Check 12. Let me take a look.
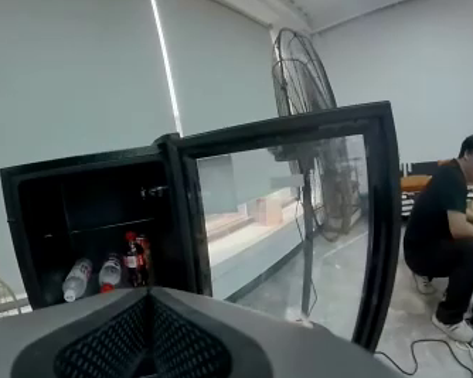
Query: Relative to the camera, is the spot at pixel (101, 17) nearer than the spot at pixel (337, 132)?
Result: No.
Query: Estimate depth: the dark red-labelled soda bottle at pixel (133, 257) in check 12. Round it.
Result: 52 cm.
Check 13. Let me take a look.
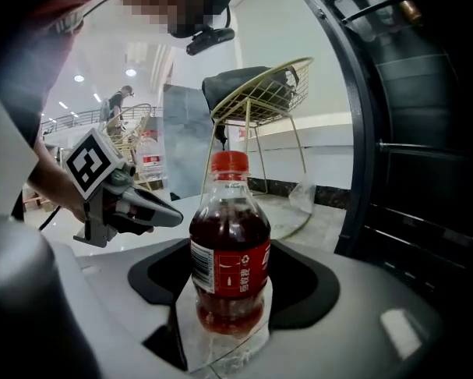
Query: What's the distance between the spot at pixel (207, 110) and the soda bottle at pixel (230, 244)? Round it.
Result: 99 cm.
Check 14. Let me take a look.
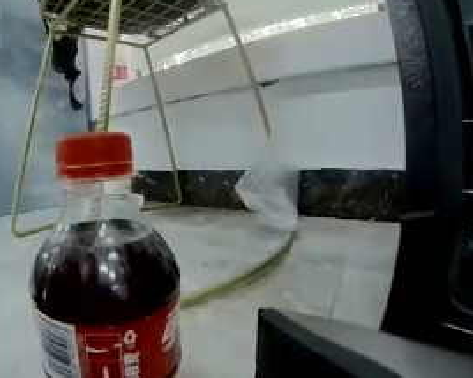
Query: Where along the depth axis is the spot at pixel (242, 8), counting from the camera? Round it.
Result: 79 cm.
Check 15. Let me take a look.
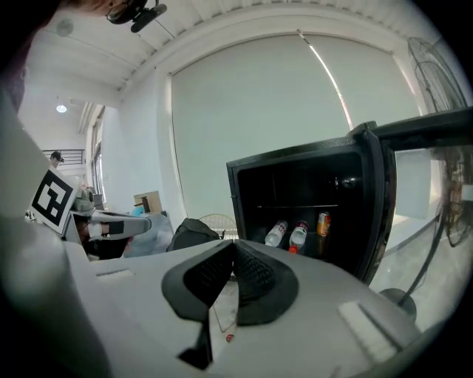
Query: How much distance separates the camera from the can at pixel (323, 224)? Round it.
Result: 40 cm.
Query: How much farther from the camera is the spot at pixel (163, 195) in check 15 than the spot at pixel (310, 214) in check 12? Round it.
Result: 61 cm.
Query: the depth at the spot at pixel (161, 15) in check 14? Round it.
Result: 47 cm.
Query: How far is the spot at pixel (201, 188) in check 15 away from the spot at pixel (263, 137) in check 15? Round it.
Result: 75 cm.
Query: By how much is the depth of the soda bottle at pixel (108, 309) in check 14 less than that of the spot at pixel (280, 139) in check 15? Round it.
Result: 75 cm.
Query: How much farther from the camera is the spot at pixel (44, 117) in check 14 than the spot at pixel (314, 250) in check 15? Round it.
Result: 31 cm.
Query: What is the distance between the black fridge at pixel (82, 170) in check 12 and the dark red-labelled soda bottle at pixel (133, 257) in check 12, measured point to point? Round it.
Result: 29 cm.
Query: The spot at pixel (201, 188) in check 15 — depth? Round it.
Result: 111 cm.
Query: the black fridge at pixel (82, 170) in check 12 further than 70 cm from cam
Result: No.
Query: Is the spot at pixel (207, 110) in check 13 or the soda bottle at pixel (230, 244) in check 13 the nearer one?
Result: The soda bottle at pixel (230, 244) in check 13.
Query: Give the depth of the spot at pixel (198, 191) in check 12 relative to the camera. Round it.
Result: 41 cm.
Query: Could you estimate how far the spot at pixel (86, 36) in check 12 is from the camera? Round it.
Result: 81 cm.
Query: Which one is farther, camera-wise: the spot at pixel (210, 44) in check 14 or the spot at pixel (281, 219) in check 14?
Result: The spot at pixel (210, 44) in check 14.
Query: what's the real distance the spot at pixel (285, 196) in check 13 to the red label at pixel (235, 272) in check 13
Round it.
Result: 71 cm.
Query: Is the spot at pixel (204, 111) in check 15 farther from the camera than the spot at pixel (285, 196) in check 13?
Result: Yes.
